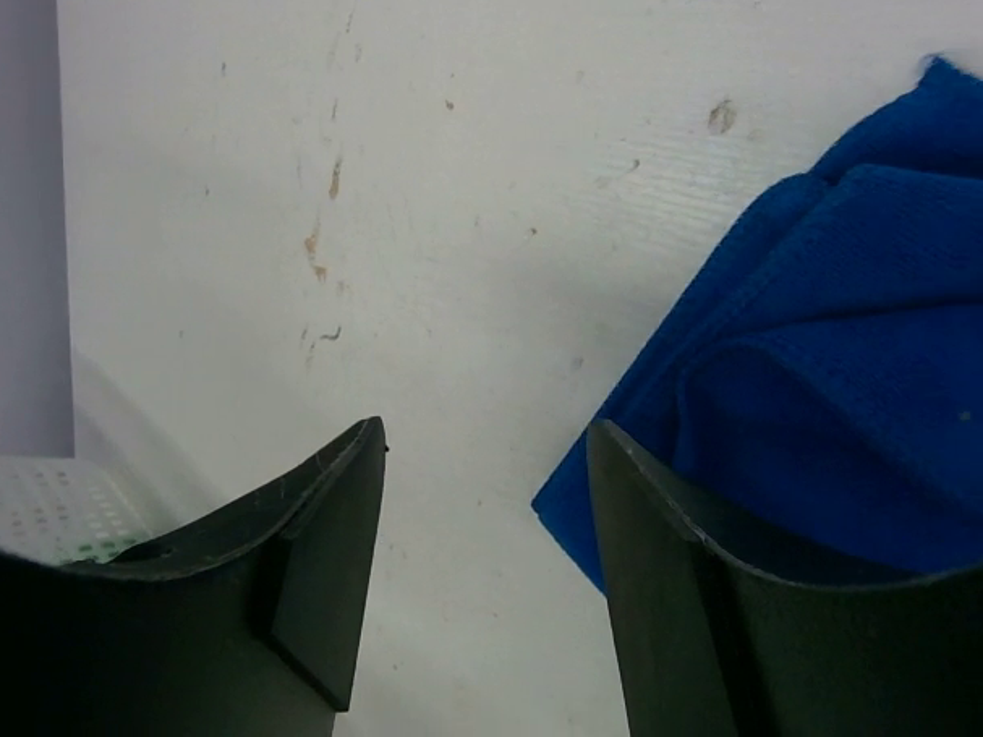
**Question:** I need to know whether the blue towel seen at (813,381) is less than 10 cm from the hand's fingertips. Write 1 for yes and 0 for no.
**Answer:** 1

